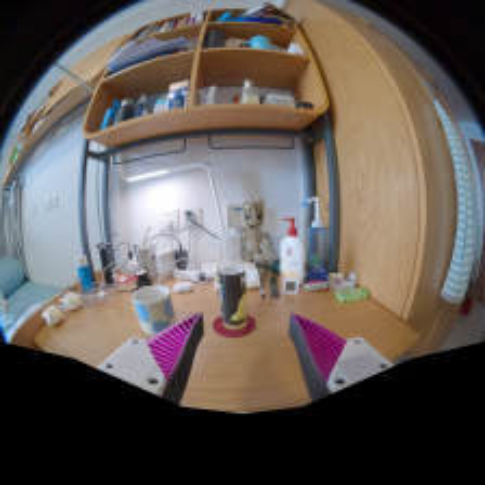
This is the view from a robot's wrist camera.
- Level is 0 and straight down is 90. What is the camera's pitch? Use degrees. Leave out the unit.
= 11
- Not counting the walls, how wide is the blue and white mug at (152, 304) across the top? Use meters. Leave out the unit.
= 0.08
